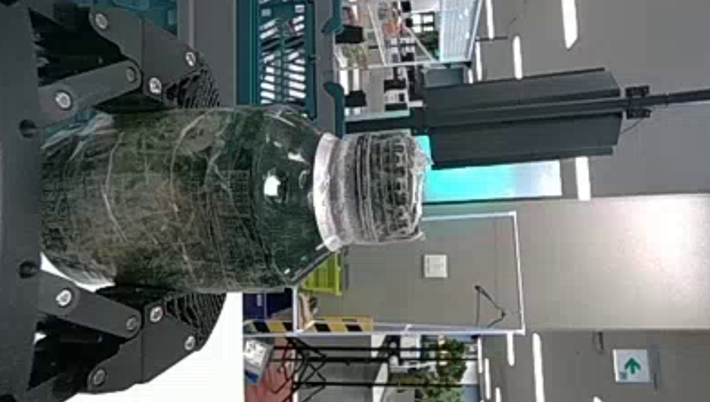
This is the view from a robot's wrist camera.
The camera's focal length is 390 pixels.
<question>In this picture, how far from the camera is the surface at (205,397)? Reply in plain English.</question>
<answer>The estimated depth of the surface at (205,397) from the camera is 66.2 cm.</answer>
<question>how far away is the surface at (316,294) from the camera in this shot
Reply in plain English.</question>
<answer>From the lens, the surface at (316,294) is about 214.1 cm away.</answer>
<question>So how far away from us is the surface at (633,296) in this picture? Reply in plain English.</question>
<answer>Looking through the camera, the surface at (633,296) is about 196.3 cm away.</answer>
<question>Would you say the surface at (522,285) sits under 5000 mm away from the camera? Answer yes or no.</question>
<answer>yes</answer>
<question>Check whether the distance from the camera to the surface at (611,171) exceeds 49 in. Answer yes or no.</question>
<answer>yes</answer>
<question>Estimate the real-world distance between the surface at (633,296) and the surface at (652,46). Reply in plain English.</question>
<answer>The surface at (652,46) lies at a distance from the surface at (633,296) of about 187.3 cm.</answer>
